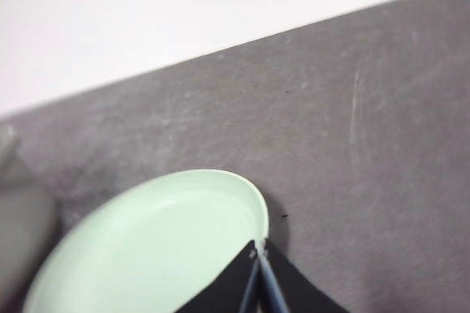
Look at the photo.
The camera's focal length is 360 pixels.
Measure how far the steamer at column 14, row 220 is from the gripper's fingertips.
Answer:
0.275 meters
